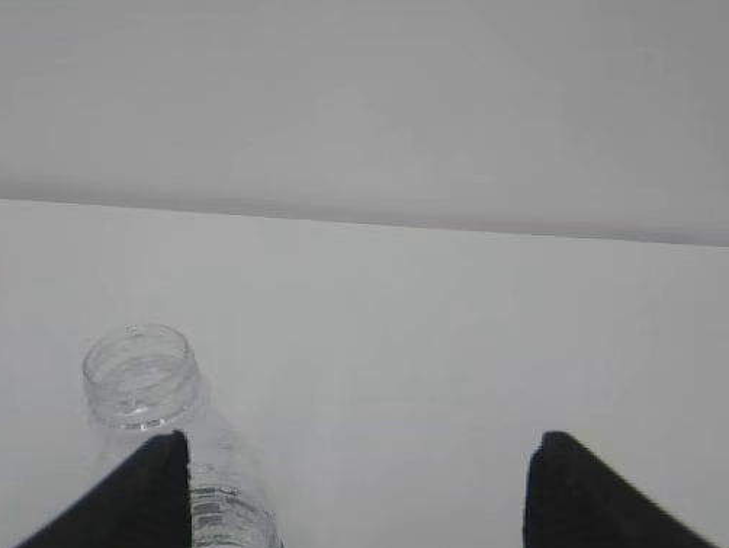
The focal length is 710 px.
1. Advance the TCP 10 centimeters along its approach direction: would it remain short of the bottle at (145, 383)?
no
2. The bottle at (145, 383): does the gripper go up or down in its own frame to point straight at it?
It's down in the gripper's frame.
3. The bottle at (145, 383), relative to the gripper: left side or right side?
For the bottle at (145, 383), it's left.
